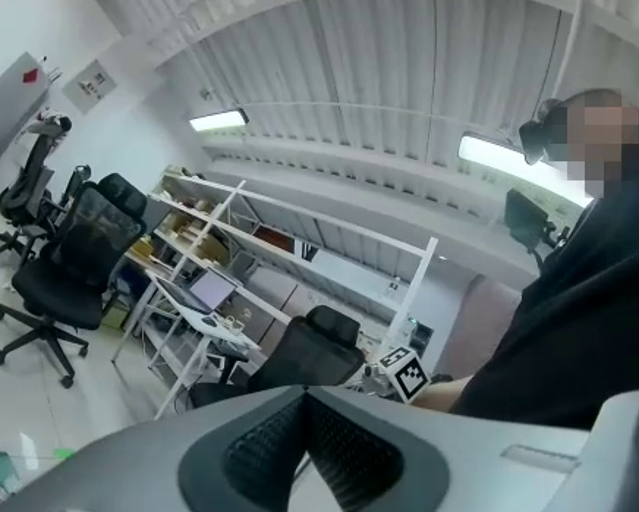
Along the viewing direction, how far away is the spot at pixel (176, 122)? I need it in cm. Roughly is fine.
309 centimeters

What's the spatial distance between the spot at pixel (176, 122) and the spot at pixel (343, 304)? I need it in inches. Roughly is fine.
156 inches

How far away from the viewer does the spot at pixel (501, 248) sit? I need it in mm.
2011 millimeters

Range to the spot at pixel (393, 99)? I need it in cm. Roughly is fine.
178 centimeters

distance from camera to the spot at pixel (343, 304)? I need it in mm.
2092 millimeters

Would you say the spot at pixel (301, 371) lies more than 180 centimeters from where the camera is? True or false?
false

